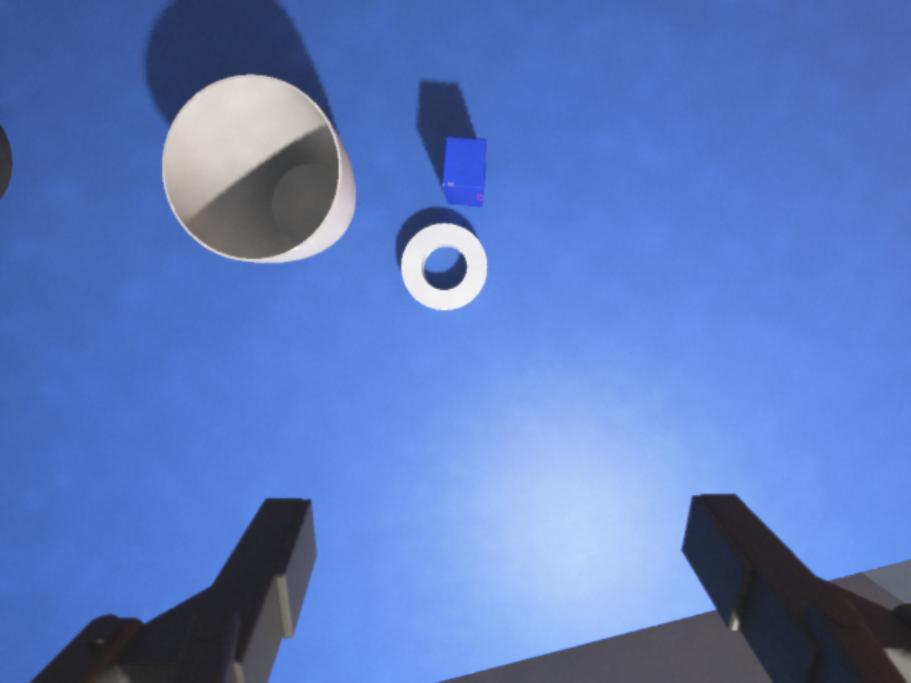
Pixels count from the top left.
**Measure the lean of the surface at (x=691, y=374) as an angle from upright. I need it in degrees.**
90

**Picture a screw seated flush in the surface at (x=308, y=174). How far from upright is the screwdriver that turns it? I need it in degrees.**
0

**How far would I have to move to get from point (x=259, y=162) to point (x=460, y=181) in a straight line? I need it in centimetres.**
14.4

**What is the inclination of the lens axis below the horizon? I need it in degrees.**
85

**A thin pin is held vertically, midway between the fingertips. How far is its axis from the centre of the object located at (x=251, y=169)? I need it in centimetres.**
17.4

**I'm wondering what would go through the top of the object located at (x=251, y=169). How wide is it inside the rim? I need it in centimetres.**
9.5

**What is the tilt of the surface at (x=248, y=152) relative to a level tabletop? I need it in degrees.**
77

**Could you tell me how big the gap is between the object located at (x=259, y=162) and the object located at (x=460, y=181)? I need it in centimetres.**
5.3

